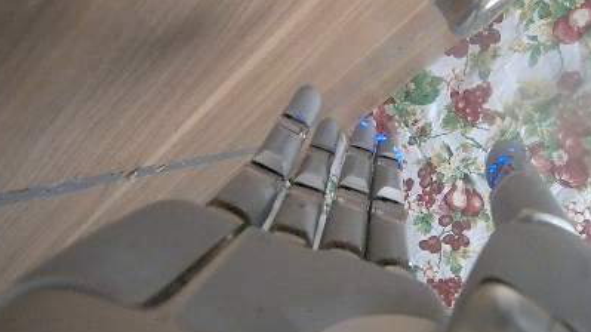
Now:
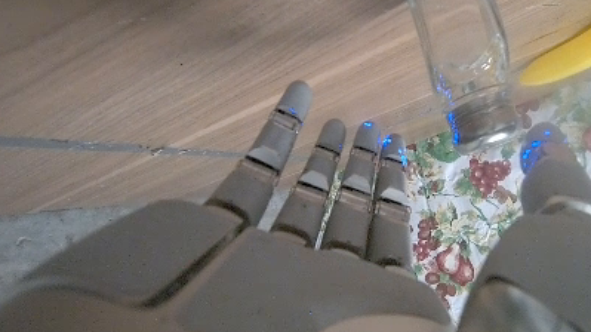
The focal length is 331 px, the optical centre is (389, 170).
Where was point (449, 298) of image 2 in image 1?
[467, 232]
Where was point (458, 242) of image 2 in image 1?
[460, 177]
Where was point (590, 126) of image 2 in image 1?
[557, 19]
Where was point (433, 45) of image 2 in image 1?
out of view
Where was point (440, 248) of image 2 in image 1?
[445, 189]
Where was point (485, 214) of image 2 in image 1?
[478, 141]
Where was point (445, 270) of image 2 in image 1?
[455, 208]
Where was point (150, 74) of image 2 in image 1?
[92, 74]
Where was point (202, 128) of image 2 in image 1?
[171, 132]
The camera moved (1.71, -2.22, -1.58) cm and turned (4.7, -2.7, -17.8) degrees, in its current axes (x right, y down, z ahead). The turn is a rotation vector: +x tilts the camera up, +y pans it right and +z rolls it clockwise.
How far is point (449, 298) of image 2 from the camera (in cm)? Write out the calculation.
In image 1: (467, 232)
Lens distortion: small, but non-square pixels can throw off triangulation
Depth ≈ 76.3 cm
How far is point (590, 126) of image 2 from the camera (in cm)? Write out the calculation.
In image 1: (557, 19)
Lens distortion: small, but non-square pixels can throw off triangulation
Depth ≈ 66.8 cm
